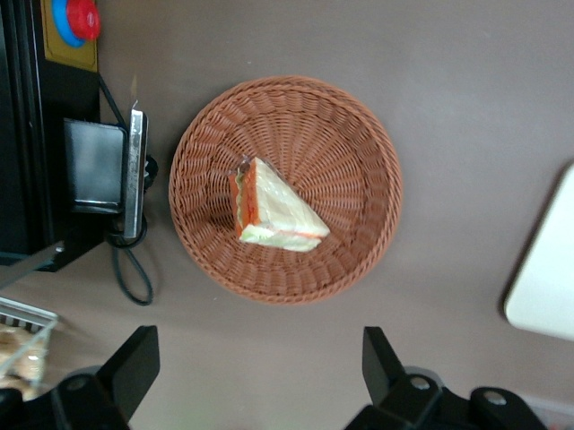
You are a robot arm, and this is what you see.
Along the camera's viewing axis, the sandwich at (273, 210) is thirty-nine centimetres out.
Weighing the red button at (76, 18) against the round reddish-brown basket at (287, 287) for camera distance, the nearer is the red button.
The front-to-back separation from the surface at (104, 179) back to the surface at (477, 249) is eight centimetres.
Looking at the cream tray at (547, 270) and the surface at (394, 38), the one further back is the cream tray at (547, 270).
